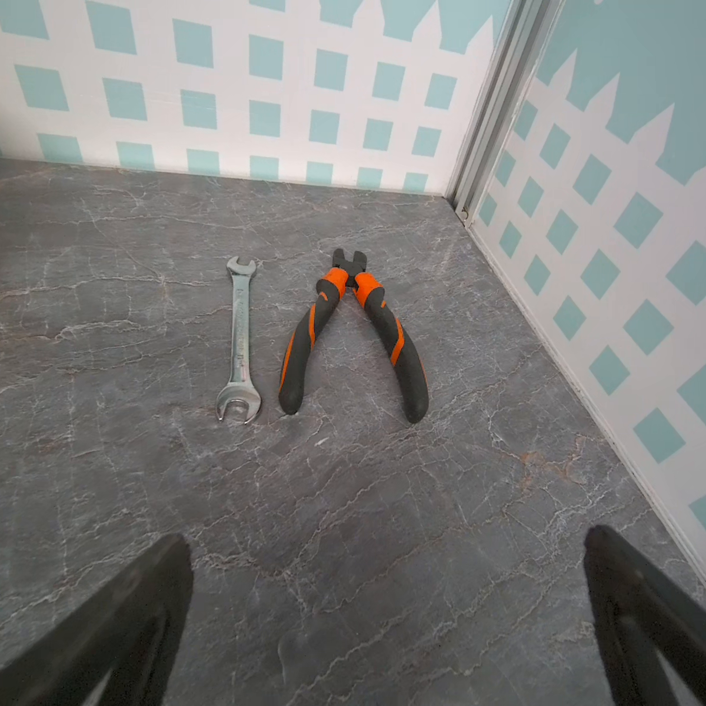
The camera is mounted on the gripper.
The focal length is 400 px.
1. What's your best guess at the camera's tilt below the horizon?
47°
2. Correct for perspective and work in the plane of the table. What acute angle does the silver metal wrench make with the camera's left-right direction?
80°
